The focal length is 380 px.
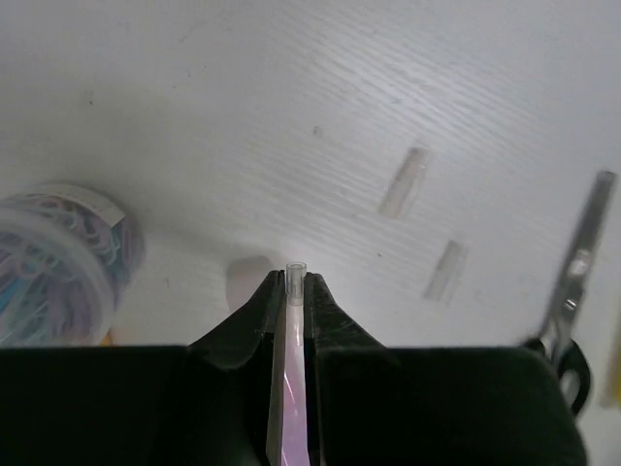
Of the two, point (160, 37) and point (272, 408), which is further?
point (160, 37)

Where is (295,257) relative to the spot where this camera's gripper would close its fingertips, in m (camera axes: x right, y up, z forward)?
(-0.002, 0.007, 0.026)

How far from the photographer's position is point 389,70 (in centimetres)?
15.6

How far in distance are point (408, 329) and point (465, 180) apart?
8.1cm

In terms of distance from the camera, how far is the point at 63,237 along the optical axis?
0.11 meters

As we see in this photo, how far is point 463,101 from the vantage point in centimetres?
16.5

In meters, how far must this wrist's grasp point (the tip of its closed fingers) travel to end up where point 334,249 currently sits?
0.03

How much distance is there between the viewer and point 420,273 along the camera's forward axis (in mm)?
189

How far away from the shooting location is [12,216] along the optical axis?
0.365 ft

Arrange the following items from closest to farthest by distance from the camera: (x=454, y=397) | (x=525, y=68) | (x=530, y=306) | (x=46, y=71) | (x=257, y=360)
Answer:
(x=454, y=397)
(x=257, y=360)
(x=46, y=71)
(x=525, y=68)
(x=530, y=306)

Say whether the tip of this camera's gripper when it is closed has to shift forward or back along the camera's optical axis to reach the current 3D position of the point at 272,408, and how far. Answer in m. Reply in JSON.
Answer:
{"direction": "back", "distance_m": 0.070}

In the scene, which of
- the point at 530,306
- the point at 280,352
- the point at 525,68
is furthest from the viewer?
the point at 530,306

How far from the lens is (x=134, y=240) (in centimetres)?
15.6

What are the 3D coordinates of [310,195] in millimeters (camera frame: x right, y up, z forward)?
(-1, 19, 168)

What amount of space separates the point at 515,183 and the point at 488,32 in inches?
2.72

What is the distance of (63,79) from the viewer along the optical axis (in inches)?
5.47

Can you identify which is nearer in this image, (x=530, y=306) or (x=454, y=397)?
(x=454, y=397)

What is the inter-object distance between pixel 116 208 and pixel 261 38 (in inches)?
3.46

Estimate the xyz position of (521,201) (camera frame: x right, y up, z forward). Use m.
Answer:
(0.102, 0.018, 0.185)

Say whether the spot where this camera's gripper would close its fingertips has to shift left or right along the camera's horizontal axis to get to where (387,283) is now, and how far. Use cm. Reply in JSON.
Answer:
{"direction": "right", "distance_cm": 4.3}

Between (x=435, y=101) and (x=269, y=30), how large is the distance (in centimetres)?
7.5

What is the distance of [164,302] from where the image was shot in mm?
173

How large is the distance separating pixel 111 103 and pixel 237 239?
2.85 inches

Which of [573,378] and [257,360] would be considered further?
[573,378]

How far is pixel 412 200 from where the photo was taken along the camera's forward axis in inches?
6.94

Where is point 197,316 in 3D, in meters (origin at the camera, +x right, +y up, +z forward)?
(-0.054, -0.037, 0.178)

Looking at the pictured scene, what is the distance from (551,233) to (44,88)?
235mm
